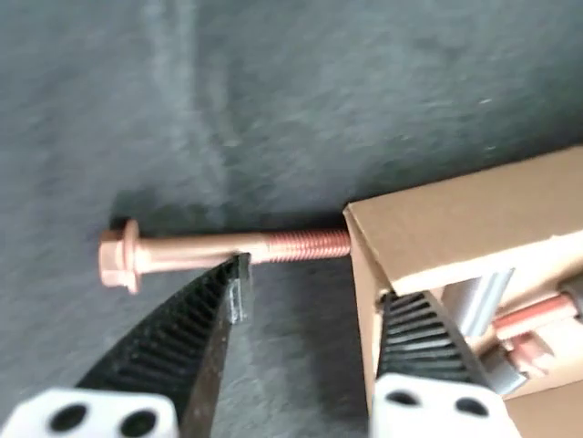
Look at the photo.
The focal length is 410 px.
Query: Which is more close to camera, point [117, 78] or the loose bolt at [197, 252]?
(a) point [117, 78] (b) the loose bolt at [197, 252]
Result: (a)
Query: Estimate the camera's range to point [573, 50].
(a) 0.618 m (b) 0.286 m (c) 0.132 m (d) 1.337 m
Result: (c)
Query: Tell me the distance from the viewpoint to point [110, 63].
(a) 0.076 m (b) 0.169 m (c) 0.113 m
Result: (c)
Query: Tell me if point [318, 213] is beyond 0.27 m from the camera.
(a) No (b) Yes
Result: (a)
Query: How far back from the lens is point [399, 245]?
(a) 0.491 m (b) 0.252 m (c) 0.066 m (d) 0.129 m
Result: (d)
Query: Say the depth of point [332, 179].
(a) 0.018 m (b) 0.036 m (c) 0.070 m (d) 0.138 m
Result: (d)
